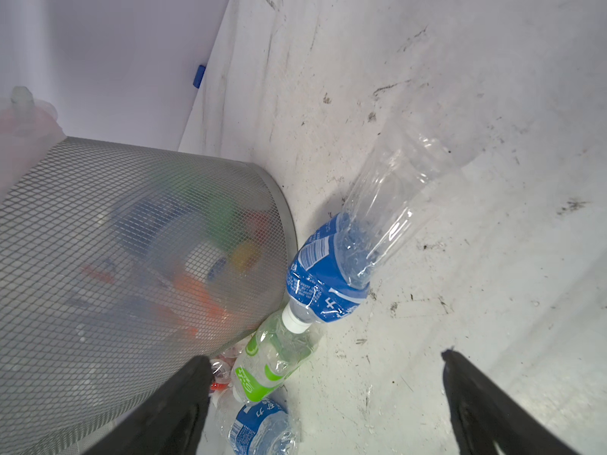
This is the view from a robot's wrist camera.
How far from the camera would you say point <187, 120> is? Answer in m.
Roughly 0.505m from the viewpoint.
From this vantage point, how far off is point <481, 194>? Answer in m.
It's 0.164m away.
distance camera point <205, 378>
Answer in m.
The camera is 0.096m from point <205, 378>.
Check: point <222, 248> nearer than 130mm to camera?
no
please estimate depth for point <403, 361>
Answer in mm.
About 221mm from the camera.
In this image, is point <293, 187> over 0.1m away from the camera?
yes
